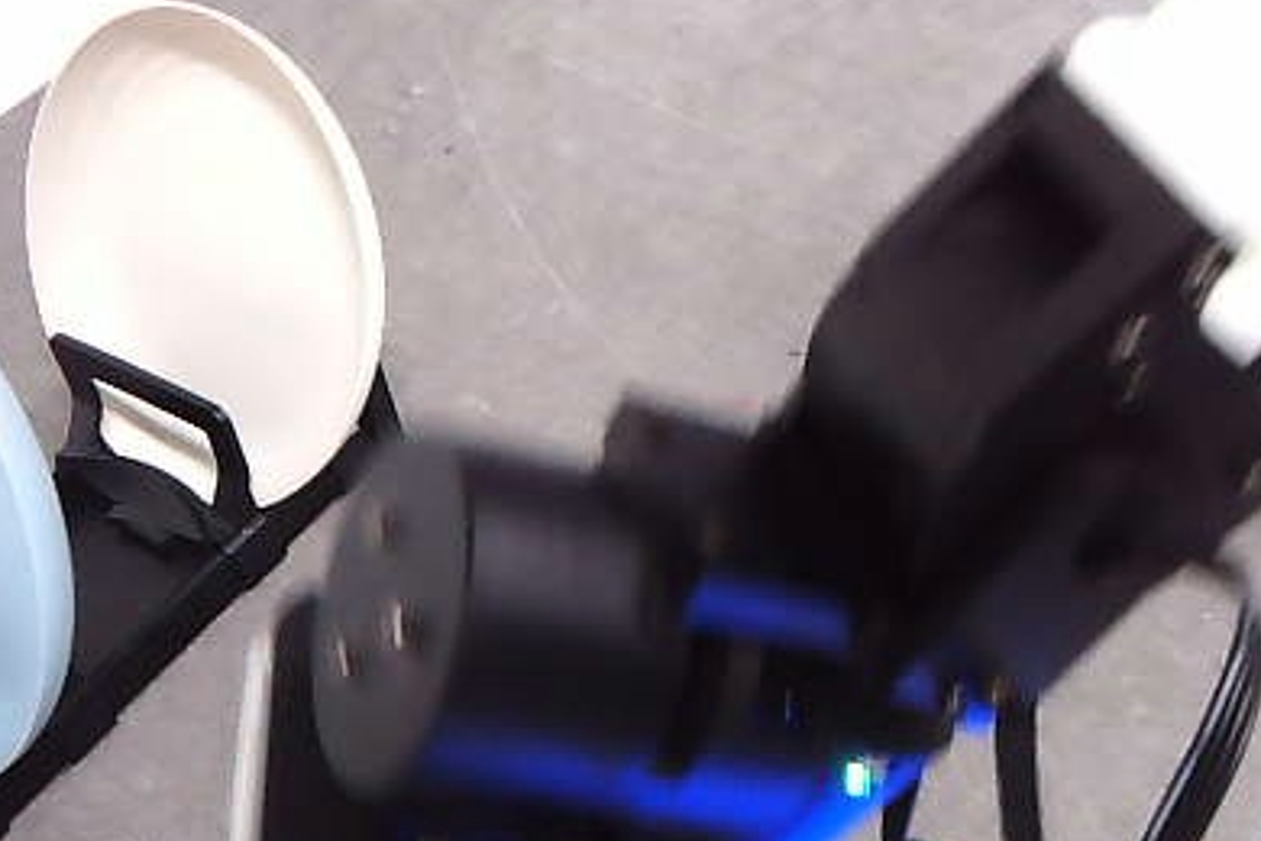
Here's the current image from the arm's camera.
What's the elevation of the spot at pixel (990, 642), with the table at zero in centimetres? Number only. 24.9
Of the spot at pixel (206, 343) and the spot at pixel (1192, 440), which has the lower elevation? spot at pixel (206, 343)
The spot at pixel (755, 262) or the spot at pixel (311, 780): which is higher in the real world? spot at pixel (311, 780)
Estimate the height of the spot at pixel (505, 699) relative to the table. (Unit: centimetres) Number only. 27.2
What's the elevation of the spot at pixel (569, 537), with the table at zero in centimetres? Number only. 28.3
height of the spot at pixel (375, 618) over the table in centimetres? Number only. 27.1
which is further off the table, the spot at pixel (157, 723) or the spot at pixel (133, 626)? spot at pixel (133, 626)
